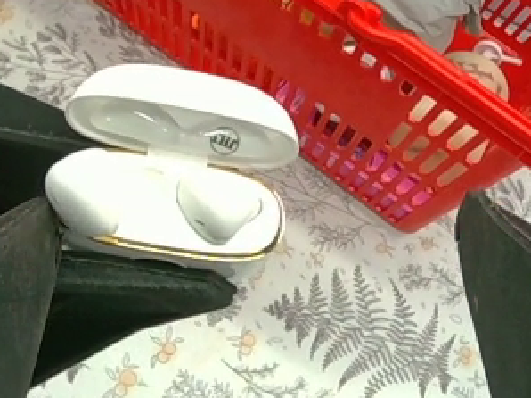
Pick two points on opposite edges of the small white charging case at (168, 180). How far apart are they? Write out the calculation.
Real span ≈ 4.2 cm
Edge pixels: (154, 257), (190, 71)
Apparent span = √((190 − 154)² + (257 − 71)²) = 189 px
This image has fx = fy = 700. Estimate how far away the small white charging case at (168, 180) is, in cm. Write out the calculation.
Depth = focal length × real span / apparent span = 700 × 4.2 / 189 = 15.6 cm
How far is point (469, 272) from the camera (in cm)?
14.2
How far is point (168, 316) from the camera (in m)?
0.170
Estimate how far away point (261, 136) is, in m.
0.159
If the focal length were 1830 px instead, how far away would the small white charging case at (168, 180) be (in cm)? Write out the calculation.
Depth = focal length × real span / apparent span = 1830 × 4.2 / 189 = 40.7 cm
